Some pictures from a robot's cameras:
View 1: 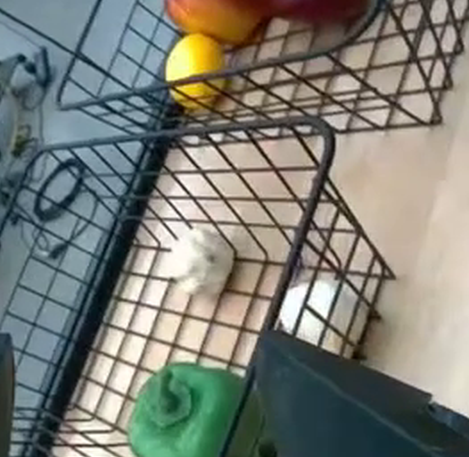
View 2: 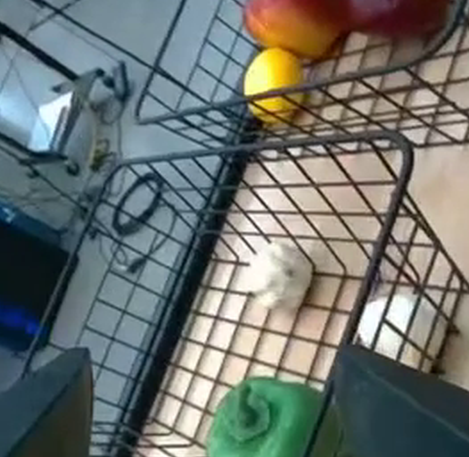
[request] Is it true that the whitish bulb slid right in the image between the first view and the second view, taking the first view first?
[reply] yes
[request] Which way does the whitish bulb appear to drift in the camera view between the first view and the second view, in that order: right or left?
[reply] right
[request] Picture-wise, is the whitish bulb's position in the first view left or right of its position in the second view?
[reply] left
